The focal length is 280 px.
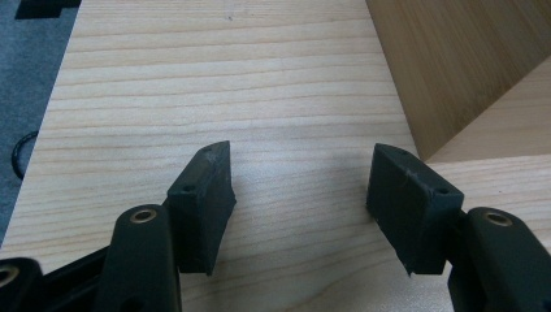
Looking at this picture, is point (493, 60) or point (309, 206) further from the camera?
point (309, 206)

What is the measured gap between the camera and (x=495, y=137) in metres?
0.098

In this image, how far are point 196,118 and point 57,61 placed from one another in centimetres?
108.4

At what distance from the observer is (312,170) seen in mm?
112

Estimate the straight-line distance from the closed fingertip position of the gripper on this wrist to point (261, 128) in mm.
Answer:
26

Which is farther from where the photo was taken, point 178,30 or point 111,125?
point 178,30

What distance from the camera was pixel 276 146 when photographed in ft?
0.384

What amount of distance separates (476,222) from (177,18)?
15.6cm

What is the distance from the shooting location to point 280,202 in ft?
0.350

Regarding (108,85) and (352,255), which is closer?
(352,255)

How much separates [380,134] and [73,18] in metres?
1.257

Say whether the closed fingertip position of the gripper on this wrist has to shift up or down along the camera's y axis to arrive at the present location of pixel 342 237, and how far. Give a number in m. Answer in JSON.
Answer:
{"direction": "down", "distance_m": 0.022}

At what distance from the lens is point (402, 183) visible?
0.246 ft

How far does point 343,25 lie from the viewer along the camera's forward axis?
148mm

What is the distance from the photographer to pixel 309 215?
0.105 meters

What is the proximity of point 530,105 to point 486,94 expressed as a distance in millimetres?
14

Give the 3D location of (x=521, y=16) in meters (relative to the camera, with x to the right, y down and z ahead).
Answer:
(0.059, -0.034, 0.068)

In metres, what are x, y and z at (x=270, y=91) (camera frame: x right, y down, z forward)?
(-0.002, -0.030, 0.129)

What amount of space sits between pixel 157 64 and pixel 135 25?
0.031 metres

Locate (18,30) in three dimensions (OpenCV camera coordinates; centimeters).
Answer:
(-88.8, -43.5, 97.1)

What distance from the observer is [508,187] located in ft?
0.360

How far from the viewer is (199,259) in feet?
0.236

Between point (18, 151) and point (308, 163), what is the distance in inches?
39.71

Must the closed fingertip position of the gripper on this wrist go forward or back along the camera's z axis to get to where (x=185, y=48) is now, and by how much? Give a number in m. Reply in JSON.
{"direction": "forward", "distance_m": 0.026}

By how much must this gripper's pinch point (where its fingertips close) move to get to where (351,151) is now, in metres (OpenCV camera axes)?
(0.022, -0.009, 0.003)

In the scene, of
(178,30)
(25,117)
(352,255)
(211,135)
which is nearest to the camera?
(352,255)

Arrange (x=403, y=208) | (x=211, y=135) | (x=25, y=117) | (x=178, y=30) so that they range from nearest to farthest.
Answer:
1. (x=403, y=208)
2. (x=211, y=135)
3. (x=178, y=30)
4. (x=25, y=117)
